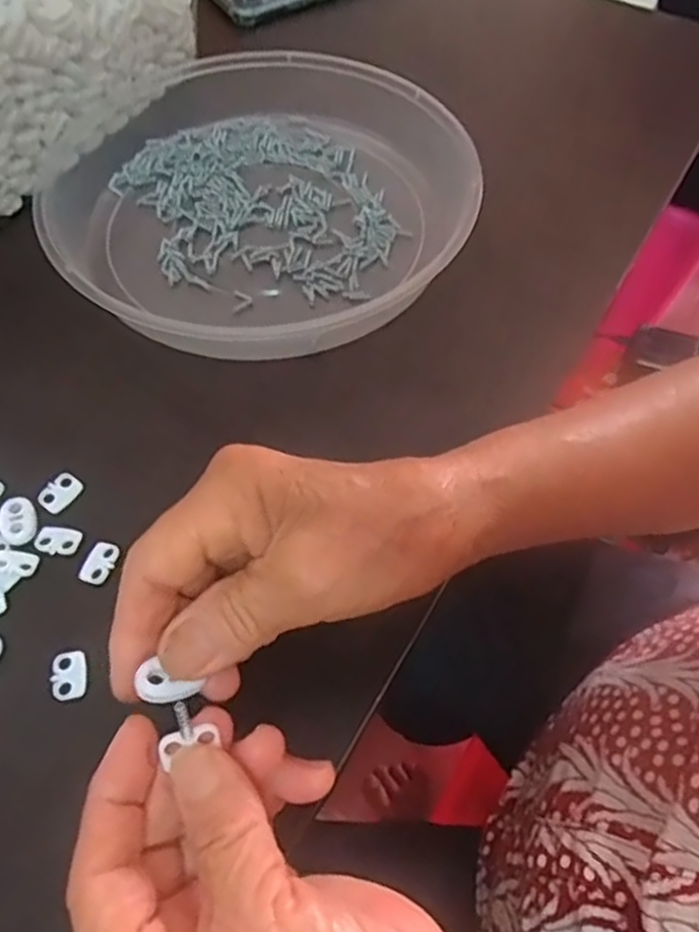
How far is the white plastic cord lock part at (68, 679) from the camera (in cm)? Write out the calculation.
Edges: (68, 651), (68, 702)
Real size ≈ 2.0 cm
Size in the image = 702 − 651 = 51 px
Focal length ≈ 720 px
Distance from the camera = focal length × real size ÷ size in the image = 720 × 2.0 ÷ 51 = 28.2 cm
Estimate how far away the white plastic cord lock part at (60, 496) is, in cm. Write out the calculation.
Edges: (43, 509), (75, 476)
Real size ≈ 2.1 cm
Size in the image = √((75 − 43)² + (509 − 476)²) = 46 px
Distance from the camera = focal length × real size ÷ size in the image = 720 × 2.1 ÷ 46 = 32.9 cm
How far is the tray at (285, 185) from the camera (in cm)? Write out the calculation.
Edges: (31, 202), (482, 202)
Real size ≈ 26.1 cm
Size in the image = 482 − 31 = 451 px
Distance from the camera = focal length × real size ÷ size in the image = 720 × 26.1 ÷ 451 = 41.7 cm
